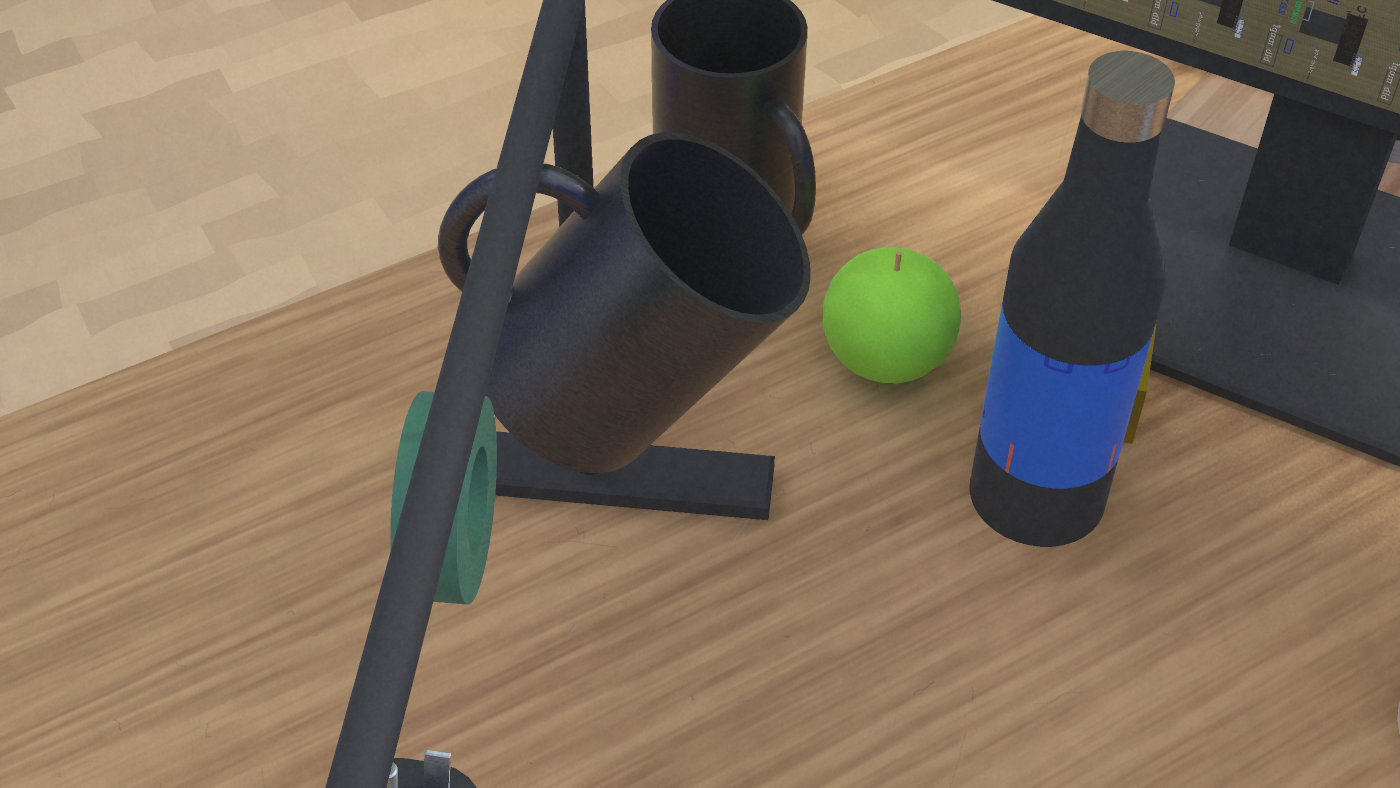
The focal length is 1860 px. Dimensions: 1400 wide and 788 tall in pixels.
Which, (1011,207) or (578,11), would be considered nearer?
(578,11)

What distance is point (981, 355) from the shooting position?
2.881ft

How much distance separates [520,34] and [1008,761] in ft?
5.725

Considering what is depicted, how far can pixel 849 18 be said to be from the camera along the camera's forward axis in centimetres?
236.2

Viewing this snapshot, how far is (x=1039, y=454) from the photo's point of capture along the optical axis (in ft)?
2.492

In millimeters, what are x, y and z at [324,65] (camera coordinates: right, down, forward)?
(-462, -404, 2290)

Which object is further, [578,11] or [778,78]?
[778,78]

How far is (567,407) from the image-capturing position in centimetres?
62.9

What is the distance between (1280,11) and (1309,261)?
14.4 centimetres

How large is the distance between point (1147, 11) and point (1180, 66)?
0.199 m

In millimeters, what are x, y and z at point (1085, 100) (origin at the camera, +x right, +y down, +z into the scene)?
(136, -104, 656)

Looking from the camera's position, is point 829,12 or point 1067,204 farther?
point 829,12

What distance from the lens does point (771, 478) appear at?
32.02 inches

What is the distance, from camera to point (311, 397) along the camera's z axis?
85.7 cm

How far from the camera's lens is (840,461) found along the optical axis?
32.82 inches

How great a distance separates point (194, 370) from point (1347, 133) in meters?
0.539

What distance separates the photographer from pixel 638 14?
236.4 cm
